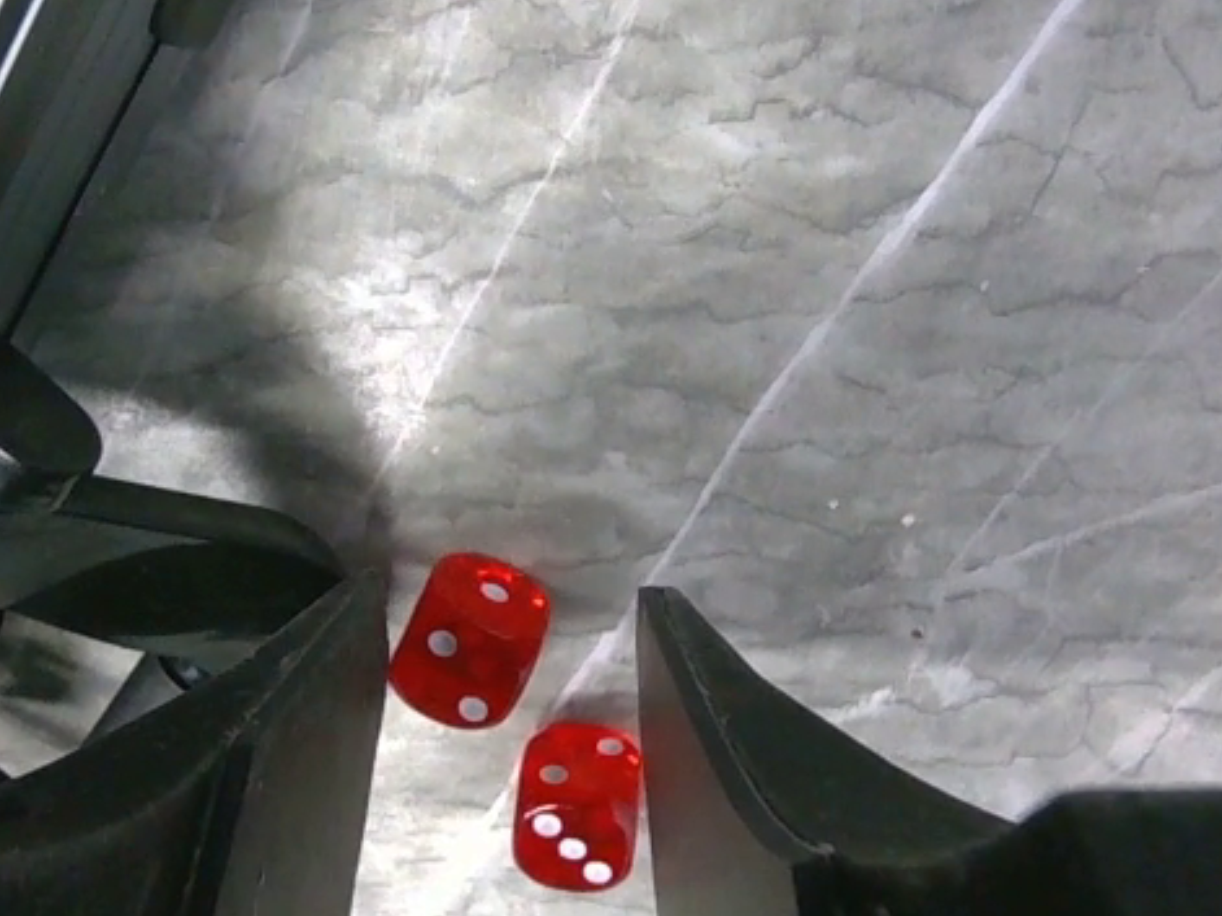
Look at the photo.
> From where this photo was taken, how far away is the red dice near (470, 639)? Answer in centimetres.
15.2
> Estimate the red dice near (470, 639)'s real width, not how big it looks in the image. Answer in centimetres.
1.8
